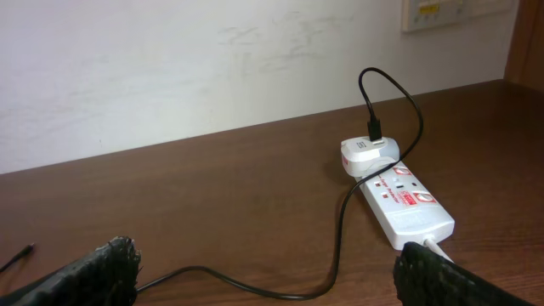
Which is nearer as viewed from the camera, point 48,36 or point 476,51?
point 48,36

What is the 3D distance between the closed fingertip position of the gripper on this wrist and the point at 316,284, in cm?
20.1

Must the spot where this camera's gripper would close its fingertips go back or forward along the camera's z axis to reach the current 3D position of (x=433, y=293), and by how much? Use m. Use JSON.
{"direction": "back", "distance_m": 0.019}

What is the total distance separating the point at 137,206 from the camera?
0.434 meters

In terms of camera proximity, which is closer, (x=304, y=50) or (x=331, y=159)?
(x=331, y=159)

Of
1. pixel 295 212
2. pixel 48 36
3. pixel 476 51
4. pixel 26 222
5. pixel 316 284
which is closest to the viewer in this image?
pixel 316 284

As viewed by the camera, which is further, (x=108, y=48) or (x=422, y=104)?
(x=422, y=104)

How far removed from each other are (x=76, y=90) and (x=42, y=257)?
13.67 inches

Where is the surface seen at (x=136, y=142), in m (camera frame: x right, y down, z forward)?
(-0.305, -0.022, 0.630)

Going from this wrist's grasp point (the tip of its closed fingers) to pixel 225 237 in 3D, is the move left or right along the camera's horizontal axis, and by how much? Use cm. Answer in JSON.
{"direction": "left", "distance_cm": 5.4}

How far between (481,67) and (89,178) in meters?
0.861

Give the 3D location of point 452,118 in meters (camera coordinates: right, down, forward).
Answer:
(0.334, -0.061, 0.500)

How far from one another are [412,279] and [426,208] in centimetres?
23.9

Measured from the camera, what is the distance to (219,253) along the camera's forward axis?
32.1 centimetres

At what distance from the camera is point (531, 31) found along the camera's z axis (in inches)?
21.24

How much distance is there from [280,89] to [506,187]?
1.351ft

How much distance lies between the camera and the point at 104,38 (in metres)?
0.524

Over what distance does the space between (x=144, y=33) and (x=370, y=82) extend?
18.59 inches

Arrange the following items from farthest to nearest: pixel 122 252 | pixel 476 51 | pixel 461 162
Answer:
pixel 476 51
pixel 461 162
pixel 122 252

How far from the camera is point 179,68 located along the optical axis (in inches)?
22.03

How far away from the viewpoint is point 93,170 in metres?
0.577

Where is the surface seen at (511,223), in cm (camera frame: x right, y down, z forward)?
(25.3, 7.4, 28.6)

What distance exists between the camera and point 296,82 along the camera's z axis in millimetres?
589

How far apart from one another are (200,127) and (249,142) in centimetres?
13.7

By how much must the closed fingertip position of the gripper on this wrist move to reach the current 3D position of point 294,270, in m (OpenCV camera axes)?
(0.026, 0.088, 0.189)

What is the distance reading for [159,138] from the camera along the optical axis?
24.73 inches

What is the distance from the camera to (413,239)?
0.889 ft
